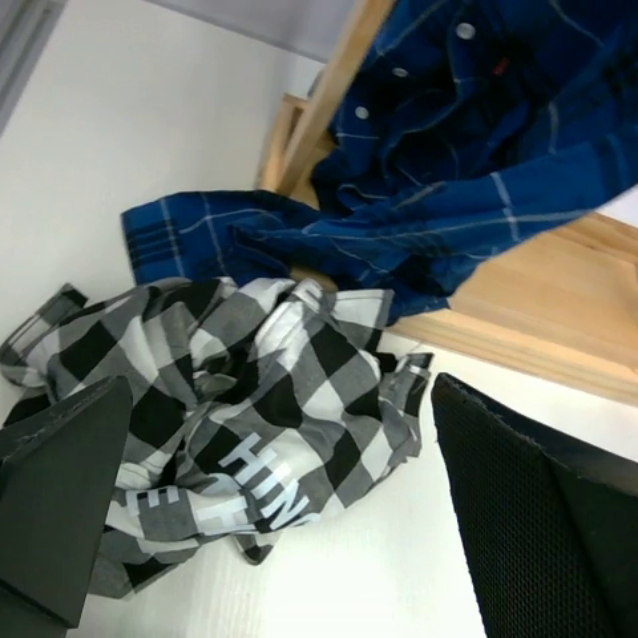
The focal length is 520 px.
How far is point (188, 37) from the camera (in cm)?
65.9
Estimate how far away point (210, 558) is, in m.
0.410
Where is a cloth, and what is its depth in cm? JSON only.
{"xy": [270, 418], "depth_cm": 37.0}
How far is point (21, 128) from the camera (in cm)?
52.9
